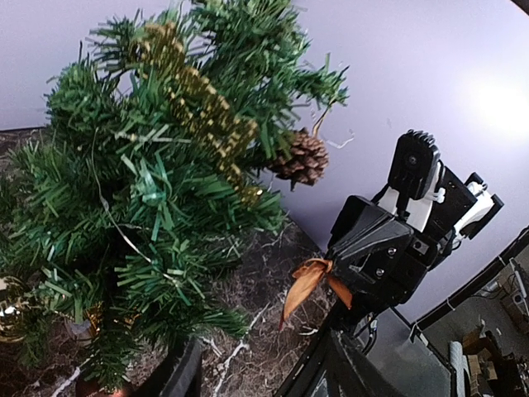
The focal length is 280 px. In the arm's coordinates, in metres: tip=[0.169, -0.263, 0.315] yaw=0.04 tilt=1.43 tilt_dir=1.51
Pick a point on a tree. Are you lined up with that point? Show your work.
Tree: at (129, 207)
Going straight down, the gripper lands: below the picture
Offset right in the picture ≈ -0.064 m
Offset up in the picture ≈ 0.038 m
Picture right, in the arm's axes = (cos(yaw), sin(yaw)) = (cos(0.04), sin(0.04)) = (0.999, 0.040)
Picture up, in the arm's axes = (-sin(yaw), cos(yaw)) = (-0.040, 0.999)
Move = offset right × picture right + offset up × picture up = -0.064 × (0.999, 0.040) + 0.038 × (-0.040, 0.999) = (-0.065, 0.035) m
Target = tip + move = (0.169, -0.263) + (-0.065, 0.035) = (0.104, -0.228) m
Distance to move = √((-0.065)² + 0.035²) = 0.074 m
Lined up (within 0.02 m)? 0.074 ≥ 0.02, so no
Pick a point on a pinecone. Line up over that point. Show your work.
Pinecone: at (303, 167)
Going straight down, the gripper lands: below the picture
Offset right in the picture ≈ 0.009 m
Offset up in the picture ≈ 0.097 m
Picture right, in the arm's axes = (cos(yaw), sin(yaw)) = (cos(0.04), sin(0.04)) = (0.999, 0.040)
Picture up, in the arm's axes = (-sin(yaw), cos(yaw)) = (-0.040, 0.999)
Move = offset right × picture right + offset up × picture up = 0.009 × (0.999, 0.040) + 0.097 × (-0.040, 0.999) = (0.005, 0.097) m
Target = tip + move = (0.169, -0.263) + (0.005, 0.097) = (0.174, -0.166) m
Distance to move = √(0.005² + 0.097²) = 0.097 m
Lined up before moving (within 0.02 m)? 0.097 ≥ 0.02, so no
